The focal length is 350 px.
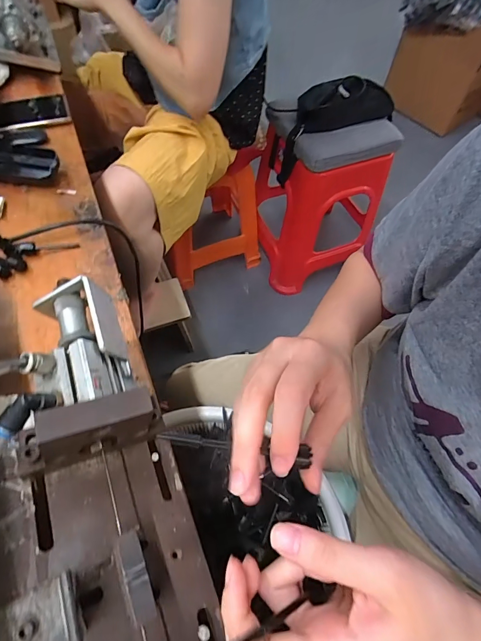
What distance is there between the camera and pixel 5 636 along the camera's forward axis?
0.663 ft

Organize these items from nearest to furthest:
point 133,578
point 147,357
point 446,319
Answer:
point 133,578 < point 446,319 < point 147,357

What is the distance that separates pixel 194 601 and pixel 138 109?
40.65 inches

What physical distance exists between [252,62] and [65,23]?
4.559 feet

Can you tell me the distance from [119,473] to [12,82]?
2.240 ft

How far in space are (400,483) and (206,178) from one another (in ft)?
2.182

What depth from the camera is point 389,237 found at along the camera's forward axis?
1.101 feet

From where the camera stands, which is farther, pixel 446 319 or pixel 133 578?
pixel 446 319

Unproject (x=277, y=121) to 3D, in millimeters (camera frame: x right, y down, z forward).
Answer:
(103, -553, 972)

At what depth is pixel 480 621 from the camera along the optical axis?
17.6 centimetres

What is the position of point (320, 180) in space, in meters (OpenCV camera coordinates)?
(0.216, -0.377, 0.944)

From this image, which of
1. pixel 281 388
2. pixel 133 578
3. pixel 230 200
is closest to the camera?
pixel 281 388

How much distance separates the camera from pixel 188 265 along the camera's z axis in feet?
3.857

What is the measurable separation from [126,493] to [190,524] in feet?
0.178

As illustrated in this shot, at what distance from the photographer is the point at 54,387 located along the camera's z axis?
24.3 cm

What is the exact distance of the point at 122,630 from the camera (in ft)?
0.725

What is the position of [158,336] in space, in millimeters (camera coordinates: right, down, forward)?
(-257, 50, 1096)

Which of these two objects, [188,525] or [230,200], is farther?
[230,200]

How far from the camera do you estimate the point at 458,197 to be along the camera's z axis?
0.760ft

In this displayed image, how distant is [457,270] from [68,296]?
31.1 cm

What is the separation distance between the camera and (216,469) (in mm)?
437

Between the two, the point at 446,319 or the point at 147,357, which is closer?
the point at 446,319

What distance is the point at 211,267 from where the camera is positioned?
128.2 cm
